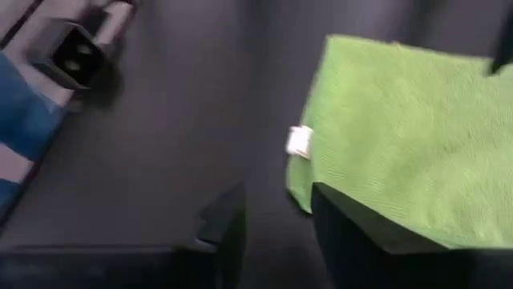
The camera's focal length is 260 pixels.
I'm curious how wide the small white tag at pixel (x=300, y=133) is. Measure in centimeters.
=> about 1.7 cm
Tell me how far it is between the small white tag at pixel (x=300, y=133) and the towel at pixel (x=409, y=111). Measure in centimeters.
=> about 8.4 cm
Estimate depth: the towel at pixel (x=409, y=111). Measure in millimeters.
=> about 197 mm
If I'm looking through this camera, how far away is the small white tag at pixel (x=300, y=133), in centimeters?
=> about 20.4 cm
